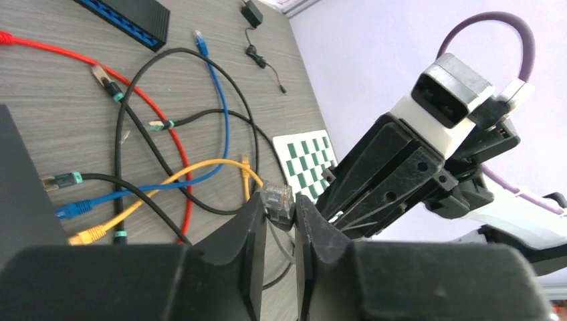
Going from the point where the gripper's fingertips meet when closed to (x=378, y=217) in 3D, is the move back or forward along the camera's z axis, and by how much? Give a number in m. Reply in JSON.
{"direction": "forward", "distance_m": 0.100}

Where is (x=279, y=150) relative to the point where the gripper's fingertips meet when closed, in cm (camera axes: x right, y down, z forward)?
(-0.5, -4.1, 49.7)

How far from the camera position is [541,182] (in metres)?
0.714

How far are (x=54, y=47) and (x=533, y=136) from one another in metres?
0.953

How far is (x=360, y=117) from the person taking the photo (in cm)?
91.1

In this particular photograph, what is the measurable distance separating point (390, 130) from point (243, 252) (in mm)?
185

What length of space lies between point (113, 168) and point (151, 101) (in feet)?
0.359

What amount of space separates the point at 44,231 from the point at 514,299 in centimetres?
30.6

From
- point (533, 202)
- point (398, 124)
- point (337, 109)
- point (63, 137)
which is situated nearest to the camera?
point (398, 124)

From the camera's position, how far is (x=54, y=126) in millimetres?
286

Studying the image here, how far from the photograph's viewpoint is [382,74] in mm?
857

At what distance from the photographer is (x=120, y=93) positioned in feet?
1.118

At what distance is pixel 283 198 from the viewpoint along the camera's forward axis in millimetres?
131

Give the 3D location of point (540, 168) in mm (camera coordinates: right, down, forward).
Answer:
(638, 17, 709)

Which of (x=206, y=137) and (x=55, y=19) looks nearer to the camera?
(x=55, y=19)

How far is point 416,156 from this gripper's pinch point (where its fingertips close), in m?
0.125

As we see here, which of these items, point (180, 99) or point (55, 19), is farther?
point (180, 99)

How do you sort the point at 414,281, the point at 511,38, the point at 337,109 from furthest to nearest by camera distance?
1. the point at 337,109
2. the point at 511,38
3. the point at 414,281

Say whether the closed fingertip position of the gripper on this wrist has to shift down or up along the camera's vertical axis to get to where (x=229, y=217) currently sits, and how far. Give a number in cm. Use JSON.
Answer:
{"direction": "down", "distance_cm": 7.0}

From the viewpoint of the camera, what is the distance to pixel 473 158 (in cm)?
29.8

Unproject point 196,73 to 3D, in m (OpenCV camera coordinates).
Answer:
(-0.146, -0.147, 0.486)

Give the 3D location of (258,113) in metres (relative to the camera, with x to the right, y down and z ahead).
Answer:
(-0.054, -0.102, 0.617)

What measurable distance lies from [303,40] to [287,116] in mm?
368

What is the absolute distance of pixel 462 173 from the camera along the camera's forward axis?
1.012ft

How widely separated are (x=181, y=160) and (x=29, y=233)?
0.648 ft

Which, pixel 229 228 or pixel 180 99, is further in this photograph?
pixel 180 99

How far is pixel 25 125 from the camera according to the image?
0.874 feet
